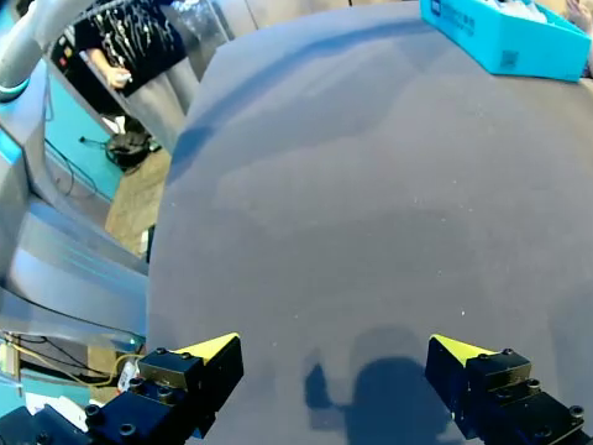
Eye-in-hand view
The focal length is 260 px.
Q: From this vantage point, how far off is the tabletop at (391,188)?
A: Roughly 11 inches.
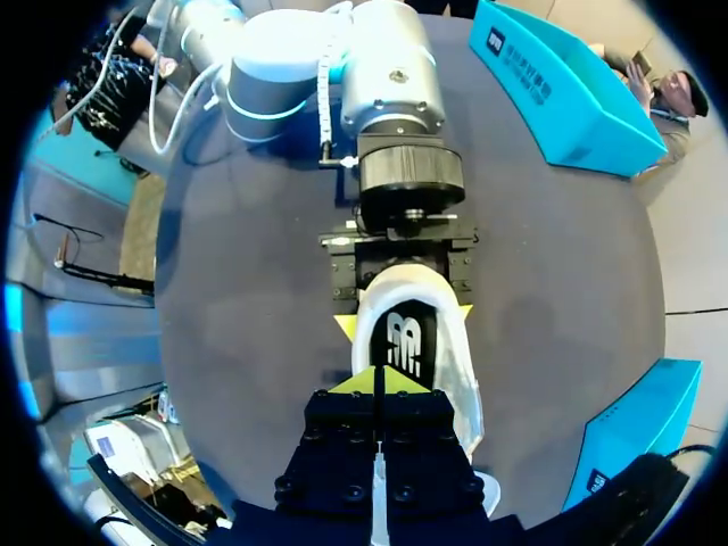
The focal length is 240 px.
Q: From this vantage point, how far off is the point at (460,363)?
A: Roughly 6 inches.
